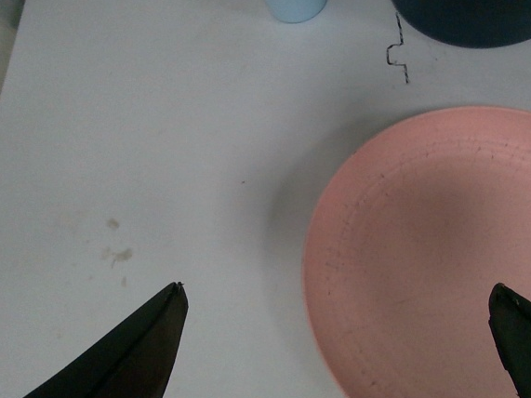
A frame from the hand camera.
### how far left-right is the pink plate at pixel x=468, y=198 relative to the hand
Report lengths in cm.
right 11.2cm

### Along the approach direction, how far must the gripper still advance to reach the pink plate? Report lengths in cm.
approx. 14.9cm

